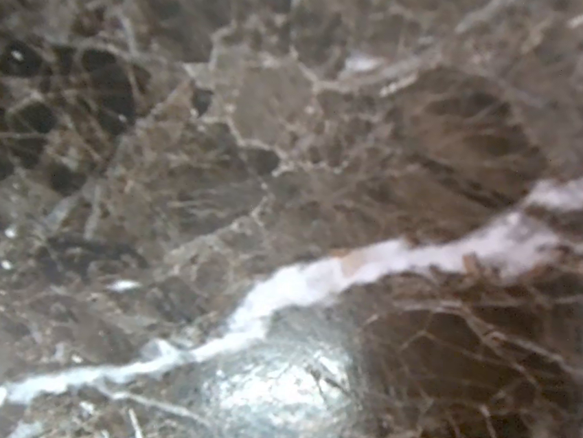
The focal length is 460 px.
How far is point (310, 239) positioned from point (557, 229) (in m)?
0.043

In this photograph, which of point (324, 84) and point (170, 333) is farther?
point (170, 333)

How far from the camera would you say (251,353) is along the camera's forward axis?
9.5 cm

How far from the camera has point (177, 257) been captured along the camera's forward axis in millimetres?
97

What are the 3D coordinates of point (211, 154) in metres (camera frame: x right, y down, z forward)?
(-0.013, -0.010, 0.090)

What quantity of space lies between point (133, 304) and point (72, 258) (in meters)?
0.015

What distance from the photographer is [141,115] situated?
0.094 m

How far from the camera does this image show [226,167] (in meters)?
0.090

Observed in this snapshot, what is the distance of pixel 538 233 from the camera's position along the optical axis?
0.235 feet

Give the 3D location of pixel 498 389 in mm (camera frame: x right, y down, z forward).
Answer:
(39, 30, 78)

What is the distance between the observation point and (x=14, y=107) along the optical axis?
0.102 meters

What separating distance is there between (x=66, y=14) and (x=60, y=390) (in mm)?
73

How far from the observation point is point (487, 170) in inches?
2.88

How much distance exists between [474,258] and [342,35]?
40mm

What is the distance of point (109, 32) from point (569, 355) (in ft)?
0.316

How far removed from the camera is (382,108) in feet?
0.255

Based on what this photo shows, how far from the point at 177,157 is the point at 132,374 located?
4.6cm

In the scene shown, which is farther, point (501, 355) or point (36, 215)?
point (36, 215)

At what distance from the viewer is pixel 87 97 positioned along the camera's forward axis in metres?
0.097

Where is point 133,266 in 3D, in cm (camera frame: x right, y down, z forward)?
(-3.0, 1.0, 10.1)
